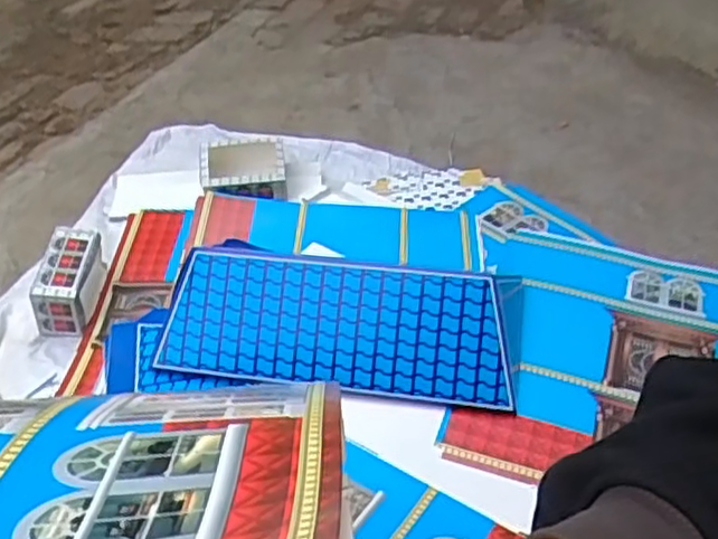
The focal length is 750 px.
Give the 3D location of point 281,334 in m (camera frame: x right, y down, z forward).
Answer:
(-0.113, 0.095, 1.082)

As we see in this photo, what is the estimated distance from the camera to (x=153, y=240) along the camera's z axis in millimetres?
1325

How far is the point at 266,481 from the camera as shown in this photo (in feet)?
1.307

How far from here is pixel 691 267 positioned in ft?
4.295

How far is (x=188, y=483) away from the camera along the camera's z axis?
0.403 metres

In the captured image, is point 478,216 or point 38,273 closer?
point 38,273

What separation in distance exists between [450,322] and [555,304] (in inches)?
10.25

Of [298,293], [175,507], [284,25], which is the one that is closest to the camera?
[175,507]

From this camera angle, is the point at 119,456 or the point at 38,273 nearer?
the point at 119,456

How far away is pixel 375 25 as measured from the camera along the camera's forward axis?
2.441 meters

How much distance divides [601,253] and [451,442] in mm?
493

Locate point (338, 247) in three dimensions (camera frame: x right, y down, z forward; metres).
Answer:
(-0.037, -0.039, 1.336)

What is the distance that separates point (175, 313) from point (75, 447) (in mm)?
658

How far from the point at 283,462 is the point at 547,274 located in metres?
0.922

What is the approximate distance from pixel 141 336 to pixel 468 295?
0.504 m

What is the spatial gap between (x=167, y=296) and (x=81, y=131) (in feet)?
2.251

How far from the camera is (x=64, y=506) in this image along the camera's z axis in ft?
1.276

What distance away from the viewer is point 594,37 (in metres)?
2.385

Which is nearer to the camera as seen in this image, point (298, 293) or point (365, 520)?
point (365, 520)

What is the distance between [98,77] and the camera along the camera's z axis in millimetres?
1957

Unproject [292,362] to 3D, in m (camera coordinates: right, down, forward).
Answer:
(-0.096, 0.135, 1.079)

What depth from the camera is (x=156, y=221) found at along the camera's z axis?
4.458 feet

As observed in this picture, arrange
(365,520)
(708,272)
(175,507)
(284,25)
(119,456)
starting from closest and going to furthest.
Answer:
(175,507)
(119,456)
(365,520)
(708,272)
(284,25)
